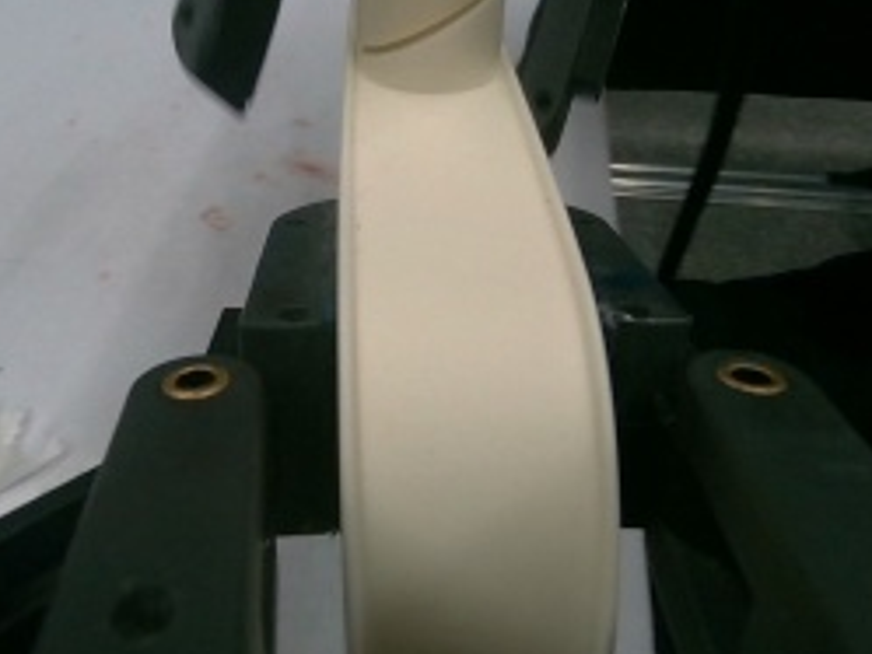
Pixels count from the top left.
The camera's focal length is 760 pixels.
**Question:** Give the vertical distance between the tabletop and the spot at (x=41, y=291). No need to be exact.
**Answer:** About 0 cm.

